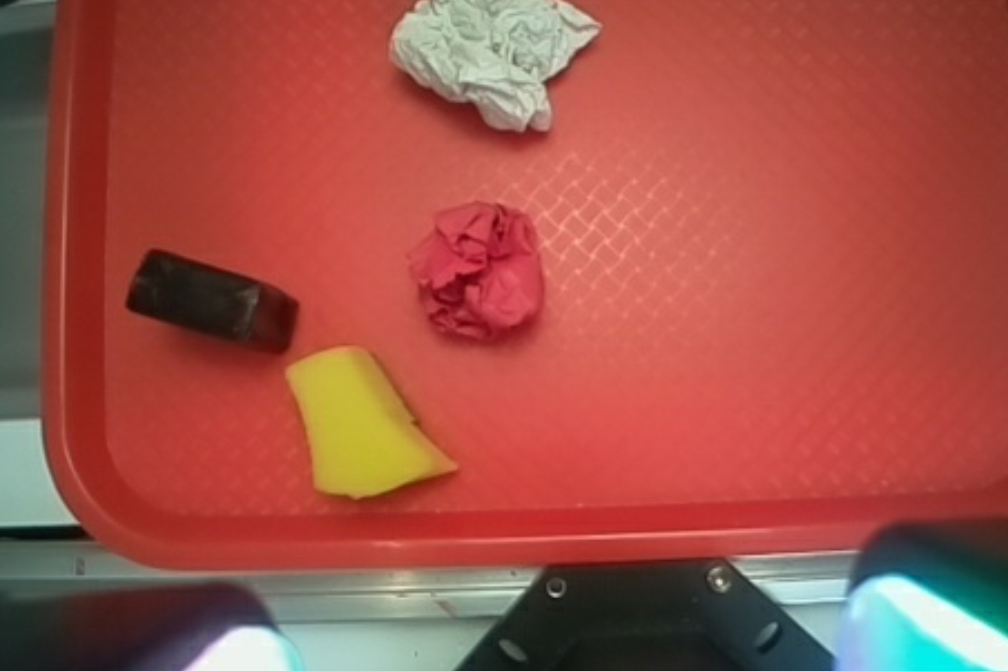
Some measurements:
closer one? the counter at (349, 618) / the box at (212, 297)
box
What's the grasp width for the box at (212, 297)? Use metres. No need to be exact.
0.02
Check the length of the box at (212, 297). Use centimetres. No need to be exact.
6
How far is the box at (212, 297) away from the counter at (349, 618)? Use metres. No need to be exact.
0.13
